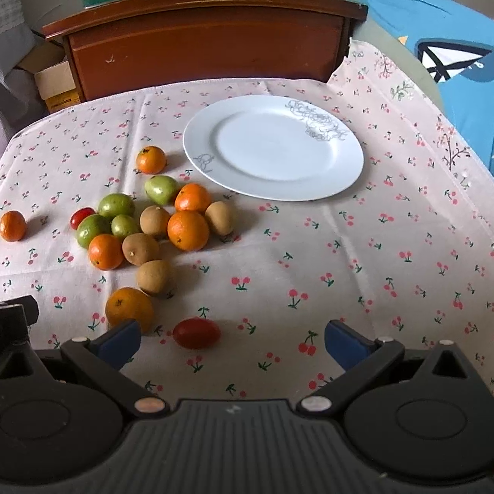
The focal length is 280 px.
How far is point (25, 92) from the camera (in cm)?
40.5
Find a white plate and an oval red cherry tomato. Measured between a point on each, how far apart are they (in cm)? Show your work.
White plate: at (275, 148), depth: about 30.0 cm
Oval red cherry tomato: at (195, 333), depth: about 17.6 cm
Gap in the image plane: about 18.5 cm
Depth gap = 30.0 - 17.6 = 12.4 cm
Total distance = sqrt(gap in the image plane^2 + depth gap^2) = sqrt(18.5^2 + 12.4^2) = 22.3 cm
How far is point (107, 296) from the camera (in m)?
0.207
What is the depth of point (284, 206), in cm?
25.8
